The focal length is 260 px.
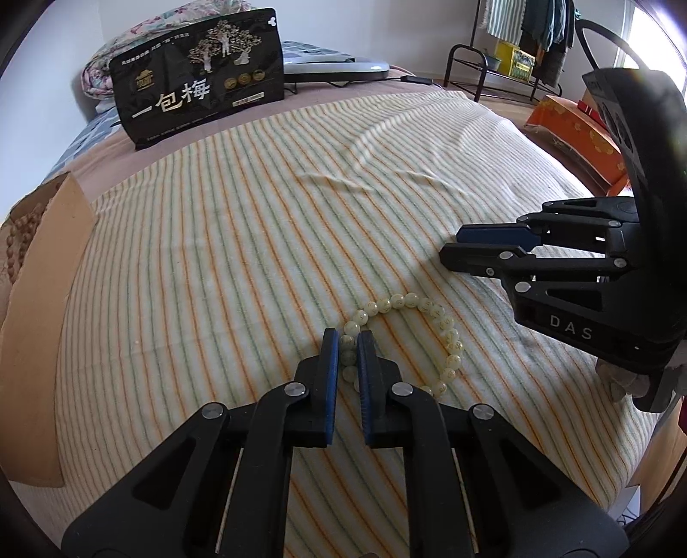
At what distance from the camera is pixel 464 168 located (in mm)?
215

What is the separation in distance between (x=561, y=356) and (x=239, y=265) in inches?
8.15

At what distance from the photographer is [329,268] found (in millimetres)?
148

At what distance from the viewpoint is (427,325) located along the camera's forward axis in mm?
130

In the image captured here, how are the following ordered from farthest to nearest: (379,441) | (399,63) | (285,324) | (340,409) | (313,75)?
(399,63)
(313,75)
(285,324)
(340,409)
(379,441)

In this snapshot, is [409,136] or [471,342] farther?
[409,136]

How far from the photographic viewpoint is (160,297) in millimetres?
131

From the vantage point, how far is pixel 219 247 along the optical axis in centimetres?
15.3

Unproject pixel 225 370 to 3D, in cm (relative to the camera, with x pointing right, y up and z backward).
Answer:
(-5.7, -4.8, -11.1)

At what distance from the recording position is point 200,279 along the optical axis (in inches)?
5.48

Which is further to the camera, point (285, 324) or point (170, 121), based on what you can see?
point (170, 121)

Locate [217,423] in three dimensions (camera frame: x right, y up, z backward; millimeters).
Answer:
(-37, -45, -61)

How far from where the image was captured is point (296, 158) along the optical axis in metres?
0.21

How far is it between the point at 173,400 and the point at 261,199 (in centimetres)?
14.1

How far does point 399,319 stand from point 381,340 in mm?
15

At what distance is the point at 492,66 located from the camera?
1.21 meters

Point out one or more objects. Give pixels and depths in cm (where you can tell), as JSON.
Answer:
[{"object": "orange box", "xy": [576, 133]}, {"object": "striped blanket", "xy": [241, 223], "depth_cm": 16.4}, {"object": "pale green bead bracelet", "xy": [434, 320]}, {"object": "metal rack", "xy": [481, 63]}]

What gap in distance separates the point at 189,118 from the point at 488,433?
0.41 m
